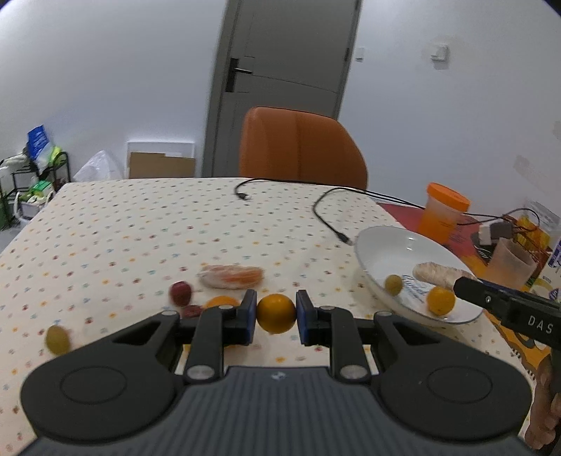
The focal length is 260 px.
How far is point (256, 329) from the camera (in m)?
0.237
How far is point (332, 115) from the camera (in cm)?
171.1
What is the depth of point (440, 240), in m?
0.483
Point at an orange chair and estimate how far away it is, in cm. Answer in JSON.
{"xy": [302, 147], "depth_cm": 76.7}
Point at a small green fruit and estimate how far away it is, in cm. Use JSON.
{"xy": [393, 284], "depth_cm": 29.5}
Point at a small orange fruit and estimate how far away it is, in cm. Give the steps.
Pixel: (276, 309)
Opposite edges: (276, 293), (276, 334)
Size in the image = 334 - 293 = 41 px
Actual size ~ 2.2 cm
Distance = focal length * actual size / size in the image = 260 * 2.2 / 41 = 14.0 cm
